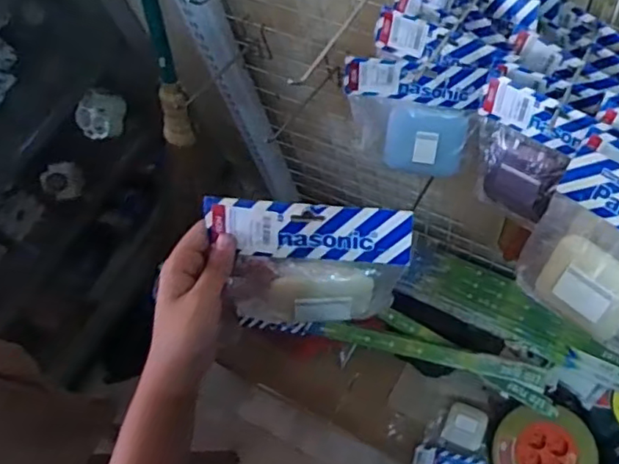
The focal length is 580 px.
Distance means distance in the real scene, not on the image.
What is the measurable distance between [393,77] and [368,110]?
0.167ft

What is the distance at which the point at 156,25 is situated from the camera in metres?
1.04

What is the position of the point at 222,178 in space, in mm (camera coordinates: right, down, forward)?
(-221, -140, 1561)

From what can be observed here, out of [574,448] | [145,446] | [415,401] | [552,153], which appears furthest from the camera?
[415,401]

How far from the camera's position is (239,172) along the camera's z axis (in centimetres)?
159.4

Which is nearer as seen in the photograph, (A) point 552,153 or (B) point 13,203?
(A) point 552,153

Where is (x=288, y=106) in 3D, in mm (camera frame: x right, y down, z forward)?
(-36, -245, 1139)

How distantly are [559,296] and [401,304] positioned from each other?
79.4cm

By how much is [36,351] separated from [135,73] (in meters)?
0.65

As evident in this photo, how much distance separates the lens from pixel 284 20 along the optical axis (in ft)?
2.93

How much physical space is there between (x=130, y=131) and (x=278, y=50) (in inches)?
23.20

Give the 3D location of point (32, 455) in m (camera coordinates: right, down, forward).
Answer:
(-0.269, 0.221, 0.625)

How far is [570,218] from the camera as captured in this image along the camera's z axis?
1.525ft

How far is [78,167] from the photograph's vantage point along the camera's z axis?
4.456ft

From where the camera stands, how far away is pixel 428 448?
121.8 centimetres

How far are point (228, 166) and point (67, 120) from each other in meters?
0.39

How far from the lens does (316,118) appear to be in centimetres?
115.1

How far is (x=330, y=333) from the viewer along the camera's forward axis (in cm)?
127.1

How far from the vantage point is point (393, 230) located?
1.343 ft

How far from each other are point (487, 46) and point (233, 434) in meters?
1.24

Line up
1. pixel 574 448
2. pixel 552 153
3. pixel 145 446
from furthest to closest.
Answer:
pixel 574 448
pixel 552 153
pixel 145 446

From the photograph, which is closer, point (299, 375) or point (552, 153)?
point (552, 153)

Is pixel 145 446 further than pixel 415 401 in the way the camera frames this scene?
No
